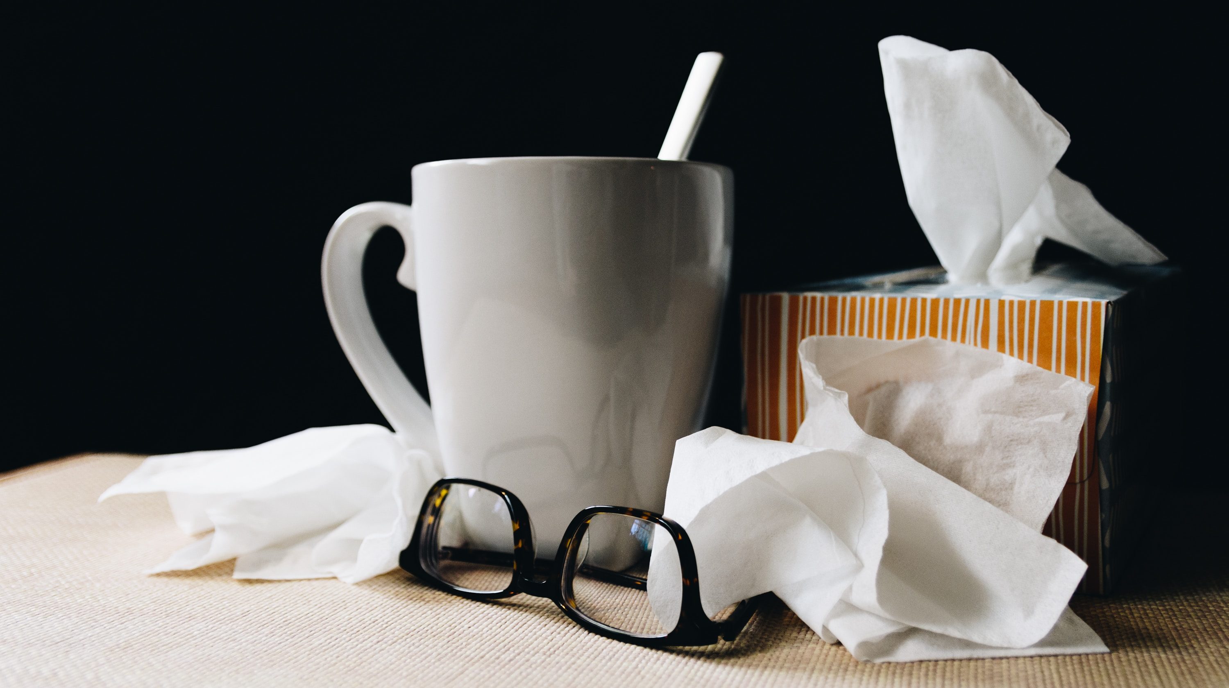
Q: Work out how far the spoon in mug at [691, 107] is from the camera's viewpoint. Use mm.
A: 359 mm
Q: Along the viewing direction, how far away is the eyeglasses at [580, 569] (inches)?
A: 12.5 in
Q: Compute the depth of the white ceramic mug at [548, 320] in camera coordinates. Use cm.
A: 32.5 cm
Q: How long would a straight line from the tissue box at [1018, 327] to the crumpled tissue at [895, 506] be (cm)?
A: 6.3 cm
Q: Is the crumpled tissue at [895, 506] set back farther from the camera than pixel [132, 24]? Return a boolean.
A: False
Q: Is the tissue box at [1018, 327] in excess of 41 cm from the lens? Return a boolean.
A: False
